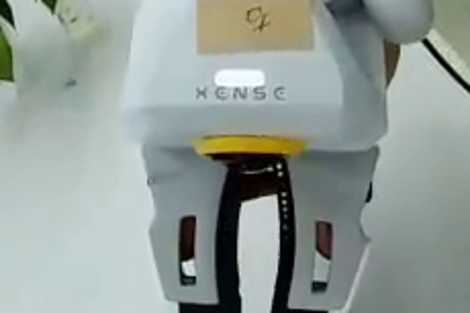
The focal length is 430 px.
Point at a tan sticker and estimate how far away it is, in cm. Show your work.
Location: (250, 19)
Edge pixels: (196, 24), (312, 19)
Size in the image = sqrt((312 - 196)^2 + (24 - 19)^2) = 116 px
True size: about 2.5 cm
Distance = focal length * true size / size in the image = 430 * 2.5 / 116 = 9.3 cm
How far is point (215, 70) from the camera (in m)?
0.089
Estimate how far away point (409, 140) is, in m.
0.355
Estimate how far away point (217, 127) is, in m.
0.094
